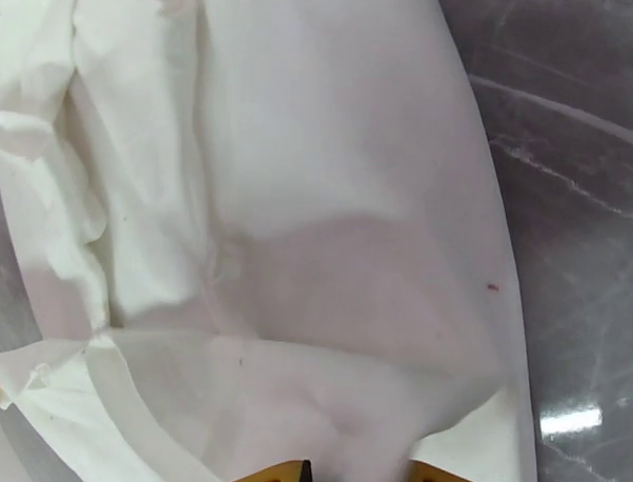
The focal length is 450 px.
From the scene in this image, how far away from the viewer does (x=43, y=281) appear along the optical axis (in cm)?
24.2

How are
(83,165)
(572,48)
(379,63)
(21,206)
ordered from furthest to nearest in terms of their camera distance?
(21,206), (83,165), (379,63), (572,48)

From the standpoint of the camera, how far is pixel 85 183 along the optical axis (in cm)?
18.0

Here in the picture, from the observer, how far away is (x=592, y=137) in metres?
0.099

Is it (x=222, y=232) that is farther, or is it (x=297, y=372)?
(x=222, y=232)

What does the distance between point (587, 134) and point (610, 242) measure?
0.031 meters

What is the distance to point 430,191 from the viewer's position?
12.0cm

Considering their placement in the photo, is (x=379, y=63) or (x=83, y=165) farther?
(x=83, y=165)

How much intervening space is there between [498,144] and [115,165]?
6.12 inches

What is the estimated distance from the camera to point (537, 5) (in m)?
0.096

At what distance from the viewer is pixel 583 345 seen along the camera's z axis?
0.370ft

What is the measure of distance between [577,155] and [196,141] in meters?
0.124

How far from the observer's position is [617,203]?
0.099 m

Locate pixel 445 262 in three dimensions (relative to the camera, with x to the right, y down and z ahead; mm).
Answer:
(36, 6, 121)

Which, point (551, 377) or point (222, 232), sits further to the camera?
point (222, 232)

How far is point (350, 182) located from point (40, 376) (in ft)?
0.617

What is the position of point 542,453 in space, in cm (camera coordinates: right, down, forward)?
(7.8, 7.4, 12.6)

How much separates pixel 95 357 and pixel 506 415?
17.2 centimetres

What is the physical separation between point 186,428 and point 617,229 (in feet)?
0.573

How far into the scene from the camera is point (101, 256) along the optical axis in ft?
0.639

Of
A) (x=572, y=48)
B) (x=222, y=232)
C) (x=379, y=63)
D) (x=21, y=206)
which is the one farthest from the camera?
(x=21, y=206)

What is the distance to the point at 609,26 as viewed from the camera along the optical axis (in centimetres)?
8.8

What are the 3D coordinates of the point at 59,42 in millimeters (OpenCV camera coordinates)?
(-131, -100, 175)
